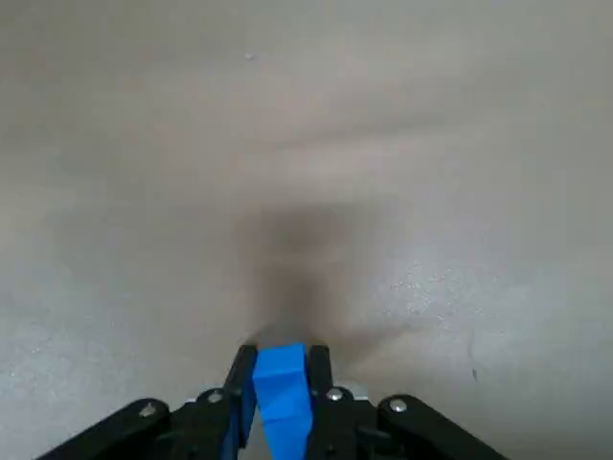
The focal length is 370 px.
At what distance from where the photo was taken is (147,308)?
0.494 feet

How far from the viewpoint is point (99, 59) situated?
0.439 ft

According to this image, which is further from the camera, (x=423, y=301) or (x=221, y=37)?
(x=423, y=301)

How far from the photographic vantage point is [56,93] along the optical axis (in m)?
0.14

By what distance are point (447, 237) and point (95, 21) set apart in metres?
0.15

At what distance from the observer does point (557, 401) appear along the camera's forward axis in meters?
0.17

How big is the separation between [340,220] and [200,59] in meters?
0.08

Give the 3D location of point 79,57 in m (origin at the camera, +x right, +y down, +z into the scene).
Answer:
(-0.083, -0.063, 0.134)

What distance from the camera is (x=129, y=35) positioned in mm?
133

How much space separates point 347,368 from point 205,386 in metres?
0.06

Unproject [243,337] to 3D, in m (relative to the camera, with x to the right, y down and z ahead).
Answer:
(-0.027, 0.044, 0.154)

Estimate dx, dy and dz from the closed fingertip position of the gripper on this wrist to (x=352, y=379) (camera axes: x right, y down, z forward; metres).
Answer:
(0.028, 0.009, 0.004)

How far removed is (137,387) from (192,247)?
0.07 metres

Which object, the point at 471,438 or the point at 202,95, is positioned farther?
the point at 202,95

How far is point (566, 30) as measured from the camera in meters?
0.14

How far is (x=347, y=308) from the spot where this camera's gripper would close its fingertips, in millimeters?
34

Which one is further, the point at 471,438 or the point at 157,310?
the point at 157,310

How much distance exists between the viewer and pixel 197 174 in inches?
5.60

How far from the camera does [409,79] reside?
0.456 ft

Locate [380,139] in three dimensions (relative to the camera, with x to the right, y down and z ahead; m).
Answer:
(0.028, -0.035, 0.143)

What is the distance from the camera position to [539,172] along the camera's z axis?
0.482ft

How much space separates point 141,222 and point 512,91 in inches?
6.00

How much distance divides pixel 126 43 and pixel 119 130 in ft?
0.10

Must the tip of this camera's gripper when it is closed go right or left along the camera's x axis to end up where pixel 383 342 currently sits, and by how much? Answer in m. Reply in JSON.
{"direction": "right", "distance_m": 0.041}

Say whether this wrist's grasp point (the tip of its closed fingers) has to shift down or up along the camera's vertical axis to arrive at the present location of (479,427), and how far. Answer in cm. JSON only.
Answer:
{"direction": "down", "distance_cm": 3.4}

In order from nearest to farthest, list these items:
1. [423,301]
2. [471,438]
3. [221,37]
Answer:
[471,438] < [221,37] < [423,301]

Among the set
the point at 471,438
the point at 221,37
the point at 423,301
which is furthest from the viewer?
the point at 423,301
